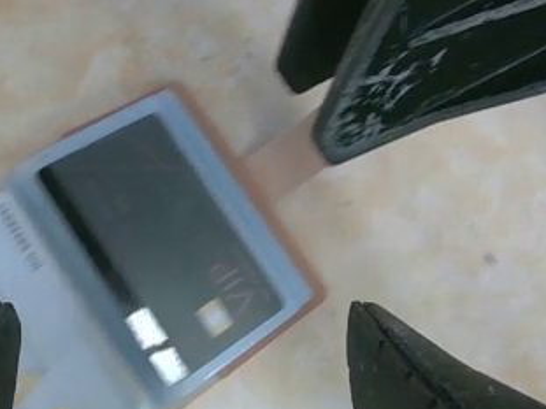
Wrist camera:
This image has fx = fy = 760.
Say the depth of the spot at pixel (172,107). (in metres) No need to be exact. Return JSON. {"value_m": 0.29}
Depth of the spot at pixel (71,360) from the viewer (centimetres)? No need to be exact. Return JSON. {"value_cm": 23}
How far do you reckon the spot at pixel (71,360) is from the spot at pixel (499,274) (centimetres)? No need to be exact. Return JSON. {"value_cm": 20}
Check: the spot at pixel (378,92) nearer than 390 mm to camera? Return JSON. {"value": true}
